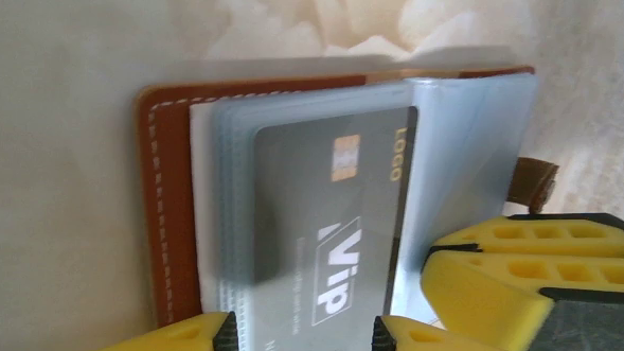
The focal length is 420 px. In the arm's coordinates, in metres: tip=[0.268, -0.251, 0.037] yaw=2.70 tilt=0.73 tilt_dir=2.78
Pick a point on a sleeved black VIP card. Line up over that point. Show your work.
Sleeved black VIP card: at (332, 175)
Going straight down, the gripper lands at: (273, 307)
Offset right in the picture ≈ 0.018 m
Offset up in the picture ≈ 0.030 m
Picture right, in the arm's axes = (cos(yaw), sin(yaw)) = (cos(2.70), sin(2.70)) = (-0.904, 0.427)
Picture up, in the arm's axes = (-sin(yaw), cos(yaw)) = (-0.427, -0.904)
Move = offset right * picture right + offset up * picture up = 0.018 * (-0.904, 0.427) + 0.030 * (-0.427, -0.904) = (-0.029, -0.019) m
New position = tip + move = (0.268, -0.251) + (-0.029, -0.019) = (0.239, -0.270) m
Length of the move = sqrt((-0.029)^2 + (-0.019)^2) = 0.035 m
Lined up to begin with (within 0.02 m)? 0.035 >= 0.02, so no
